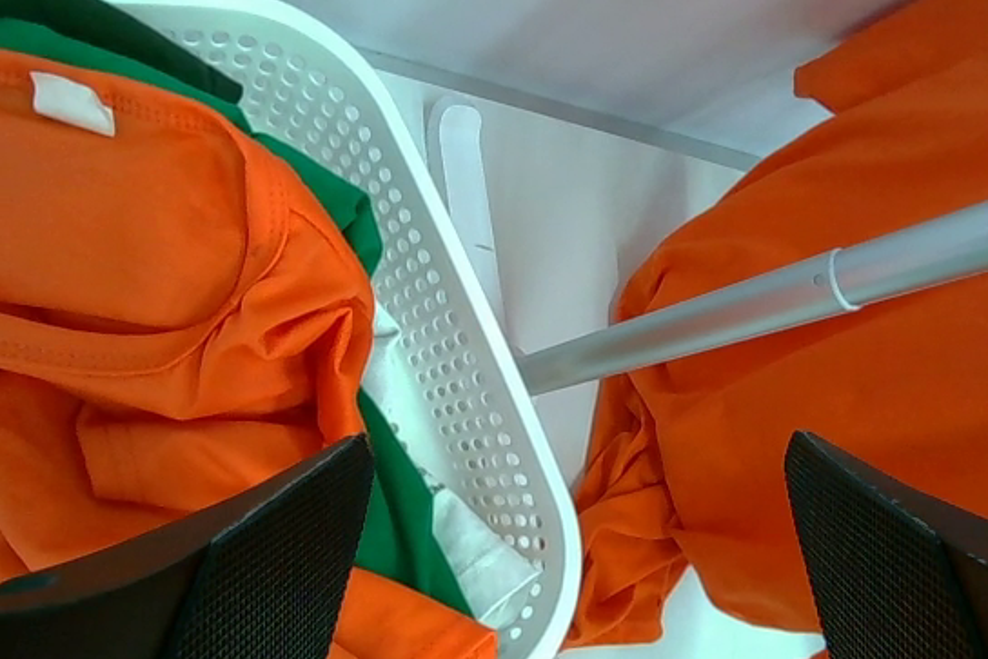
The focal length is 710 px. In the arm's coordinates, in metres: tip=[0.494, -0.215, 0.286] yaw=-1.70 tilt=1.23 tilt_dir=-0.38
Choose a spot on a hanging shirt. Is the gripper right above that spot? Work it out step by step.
Hanging shirt: at (903, 378)
Going straight down, the gripper lands at: (288, 517)
Error right in the image ≈ 0.231 m
Error up in the image ≈ 0.060 m
Image right, in the arm's axes = (cos(yaw), sin(yaw)) = (cos(-1.70), sin(-1.70)) = (-0.129, -0.992)
Image up, in the arm's axes = (-sin(yaw), cos(yaw)) = (0.992, -0.129)
Move = error right × image right + error up × image up = 0.231 × (-0.129, -0.992) + 0.060 × (0.992, -0.129) = (0.030, -0.237) m
Target = tip + move = (0.494, -0.215) + (0.030, -0.237) = (0.524, -0.452) m
Length of the move = √(0.030² + (-0.237)²) = 0.239 m
Lined up (within 0.02 m)? 0.239 ≥ 0.02, so no
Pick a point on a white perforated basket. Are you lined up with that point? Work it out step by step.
White perforated basket: at (433, 340)
Going straight down, the gripper lands at: (288, 517)
Error right in the image ≈ 0.055 m
Error up in the image ≈ 0.092 m
Image right, in the arm's axes = (cos(yaw), sin(yaw)) = (cos(-1.70), sin(-1.70)) = (-0.129, -0.992)
Image up, in the arm's axes = (-sin(yaw), cos(yaw)) = (0.992, -0.129)
Move = error right × image right + error up × image up = 0.055 × (-0.129, -0.992) + 0.092 × (0.992, -0.129) = (0.084, -0.066) m
Target = tip + move = (0.494, -0.215) + (0.084, -0.066) = (0.578, -0.281) m
Length of the move = √(0.084² + (-0.066)²) = 0.107 m
Lined up (within 0.02 m)? 0.107 ≥ 0.02, so no
